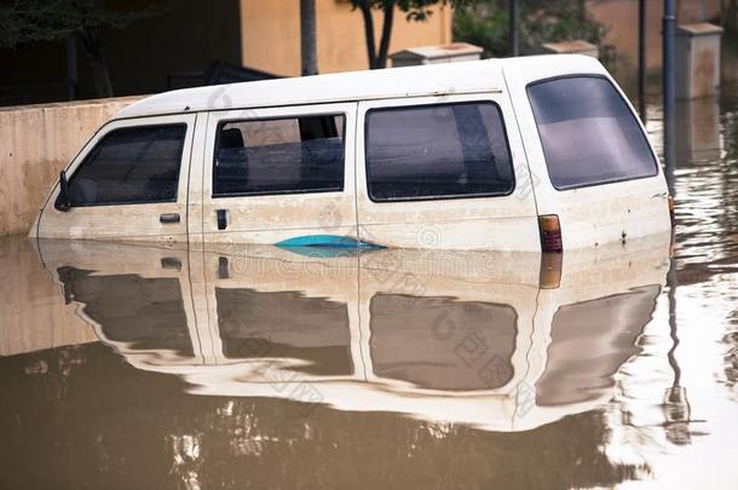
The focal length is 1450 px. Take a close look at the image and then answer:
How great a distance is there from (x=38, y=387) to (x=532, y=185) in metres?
3.17

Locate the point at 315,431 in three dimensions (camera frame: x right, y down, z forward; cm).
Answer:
(-24, 82, 643)

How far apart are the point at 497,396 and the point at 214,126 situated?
3.65m

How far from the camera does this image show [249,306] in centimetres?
896

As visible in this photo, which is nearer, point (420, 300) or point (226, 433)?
point (226, 433)

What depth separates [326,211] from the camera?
945 cm

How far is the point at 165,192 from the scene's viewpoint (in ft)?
32.6

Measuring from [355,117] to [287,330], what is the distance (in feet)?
5.47

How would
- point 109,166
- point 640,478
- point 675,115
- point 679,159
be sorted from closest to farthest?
1. point 640,478
2. point 109,166
3. point 679,159
4. point 675,115

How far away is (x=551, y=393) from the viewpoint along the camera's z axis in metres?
6.79

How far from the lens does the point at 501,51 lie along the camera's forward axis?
31297 millimetres

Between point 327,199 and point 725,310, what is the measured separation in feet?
8.63

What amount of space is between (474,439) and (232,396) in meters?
1.40

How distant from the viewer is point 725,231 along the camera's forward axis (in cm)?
1098

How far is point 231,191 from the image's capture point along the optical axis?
9719 millimetres

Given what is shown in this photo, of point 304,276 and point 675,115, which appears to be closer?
point 304,276

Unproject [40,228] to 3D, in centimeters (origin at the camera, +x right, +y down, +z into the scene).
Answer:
(-237, -12, 1051)

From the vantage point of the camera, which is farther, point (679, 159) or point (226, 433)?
point (679, 159)

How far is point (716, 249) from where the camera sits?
10.2 metres

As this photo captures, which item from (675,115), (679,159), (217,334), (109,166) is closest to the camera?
(217,334)

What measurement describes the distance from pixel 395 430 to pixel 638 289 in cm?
295

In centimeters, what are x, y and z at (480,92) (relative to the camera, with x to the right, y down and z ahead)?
(69, -94, 894)

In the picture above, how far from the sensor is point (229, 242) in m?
9.83
